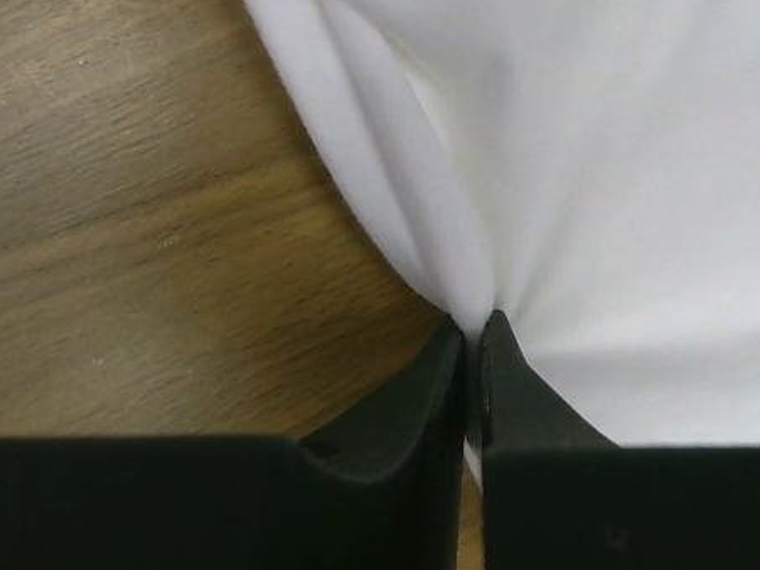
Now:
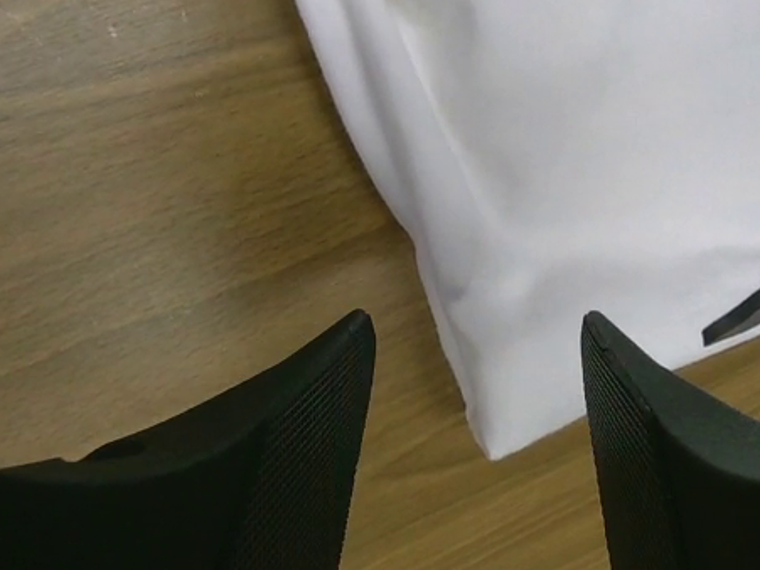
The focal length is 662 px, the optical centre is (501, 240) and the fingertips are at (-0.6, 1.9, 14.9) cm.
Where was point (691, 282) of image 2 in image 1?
out of view
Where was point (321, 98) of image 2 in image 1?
[318, 231]
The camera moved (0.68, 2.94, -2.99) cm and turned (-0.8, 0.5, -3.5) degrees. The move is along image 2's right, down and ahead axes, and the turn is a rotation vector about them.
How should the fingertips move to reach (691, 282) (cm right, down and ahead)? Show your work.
Same point in image 1: out of view, so can't triangulate
Depth by eye: about 19.9 cm
Right of the camera = (x - centre x) * depth / focal length = (691 - 501) * 19.9 / 662 = 5.7 cm
Down from the camera = (y - centre y) * depth / focal length = (282 - 240) * 19.9 / 662 = 1.3 cm
From the fingertips = (right, down, depth) - fingertips = (5.7, 1.3, 19.9) - (-0.6, 1.9, 14.9) = (6.3, -0.6, 5.0) cm
Between the fingers? no
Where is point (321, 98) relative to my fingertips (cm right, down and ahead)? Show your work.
Same point in image 1: (318, 231)
Lens distortion: small
With the camera's turn undone = (318, 231) rotated by (0.8, -0.5, 3.5) degrees = (313, 210)
Disparity in y = 210 - 98 = 112 px
Pixels from centre = 210 - 240 = -30 px
Depth = (focal length * move down - pixels from centre * move ahead) / disparity = (662 * 2.94 - (-30) * (-2.99)) / 112 = (1946.28 - 89.7) / 112 = 1856.58 / 112 = 16.6 cm
Right of the camera = (x - centre x) * depth / focal length = (321 - 501) * 16.6 / 662 = -4.5 cm
Down from the camera = (y - centre y) * depth / focal length = (98 - 240) * 16.6 / 662 = -3.6 cm
From the fingertips = (right, down, depth) - fingertips = (-4.5, -3.6, 16.6) - (-0.6, 1.9, 14.9) = (-3.9, -5.5, 1.7) cm
Between the fingers? no
